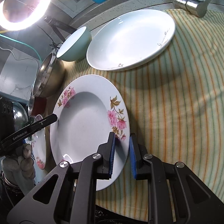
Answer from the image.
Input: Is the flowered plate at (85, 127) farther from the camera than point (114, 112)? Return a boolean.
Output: True
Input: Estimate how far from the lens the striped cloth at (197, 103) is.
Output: 10.1 centimeters
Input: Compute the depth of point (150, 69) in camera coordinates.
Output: 14.5 centimeters
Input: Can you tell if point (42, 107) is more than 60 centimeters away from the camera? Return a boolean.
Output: False
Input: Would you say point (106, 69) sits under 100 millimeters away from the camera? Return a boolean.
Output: False
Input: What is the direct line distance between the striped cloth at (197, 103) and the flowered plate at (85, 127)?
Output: 17.7 centimeters
